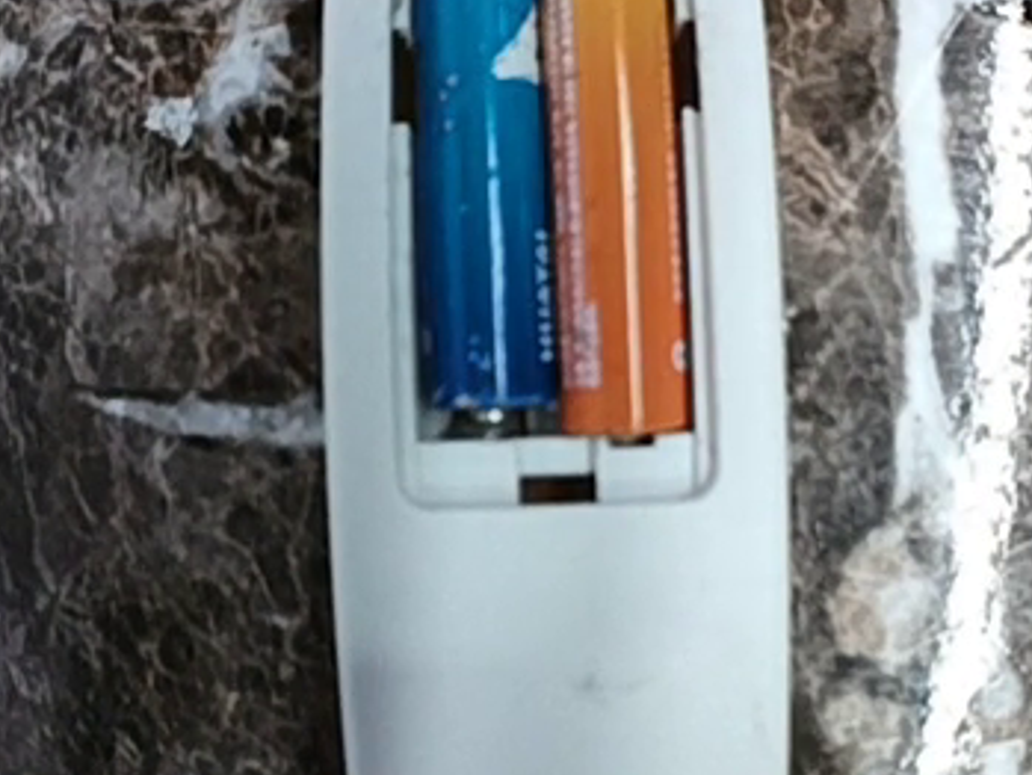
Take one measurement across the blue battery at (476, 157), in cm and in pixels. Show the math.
Real size ~ 1.0 cm
Edges: (415, 160), (545, 155)
Size in the image = sqrt((545 - 415)**2 + (160 - 155)**2) = 130 px
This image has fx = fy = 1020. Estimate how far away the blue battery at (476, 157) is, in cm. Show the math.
Depth = focal length * real size / size in the image = 1020 * 1.0 / 130 = 7.8 cm
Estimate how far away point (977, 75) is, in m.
0.093
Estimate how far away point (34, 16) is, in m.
0.101
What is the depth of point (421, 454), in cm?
7.7
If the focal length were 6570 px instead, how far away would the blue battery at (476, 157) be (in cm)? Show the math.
Depth = focal length * real size / size in the image = 6570 * 1.0 / 130 = 50.5 cm
